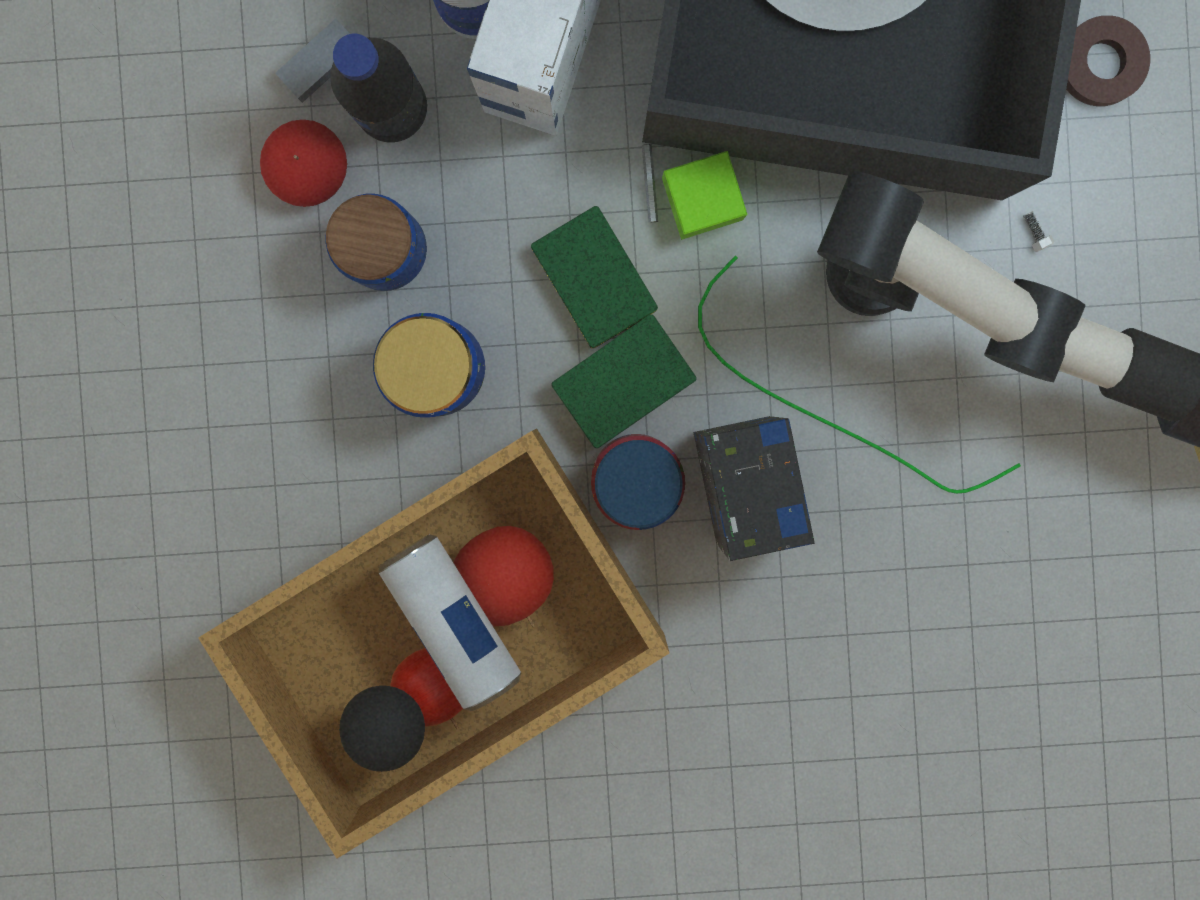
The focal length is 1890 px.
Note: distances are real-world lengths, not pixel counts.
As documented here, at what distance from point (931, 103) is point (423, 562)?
1.835 feet

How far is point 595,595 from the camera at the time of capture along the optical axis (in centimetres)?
156.3

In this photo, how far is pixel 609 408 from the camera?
1521 millimetres

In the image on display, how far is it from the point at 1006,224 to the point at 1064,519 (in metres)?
0.248

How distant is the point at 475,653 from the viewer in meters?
1.451

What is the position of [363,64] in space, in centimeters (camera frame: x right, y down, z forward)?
(-16.5, -26.9, 132.4)

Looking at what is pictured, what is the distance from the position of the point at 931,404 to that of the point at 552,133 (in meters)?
0.383

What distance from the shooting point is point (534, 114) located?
1.469 meters

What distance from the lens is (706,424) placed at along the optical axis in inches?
61.49

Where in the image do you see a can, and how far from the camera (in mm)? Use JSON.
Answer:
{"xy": [450, 623], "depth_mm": 1449}

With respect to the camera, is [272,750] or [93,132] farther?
[93,132]

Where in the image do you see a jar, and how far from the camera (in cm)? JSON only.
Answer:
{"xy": [376, 242], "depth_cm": 144.1}

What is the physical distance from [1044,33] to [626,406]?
43.2 cm

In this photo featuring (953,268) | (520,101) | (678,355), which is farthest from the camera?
(678,355)

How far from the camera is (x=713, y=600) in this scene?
1.566 metres

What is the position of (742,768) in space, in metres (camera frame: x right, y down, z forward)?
(0.118, 0.264, 1.570)

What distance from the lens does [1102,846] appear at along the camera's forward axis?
1572 mm

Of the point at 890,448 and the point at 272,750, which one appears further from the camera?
the point at 890,448

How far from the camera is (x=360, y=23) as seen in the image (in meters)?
1.553
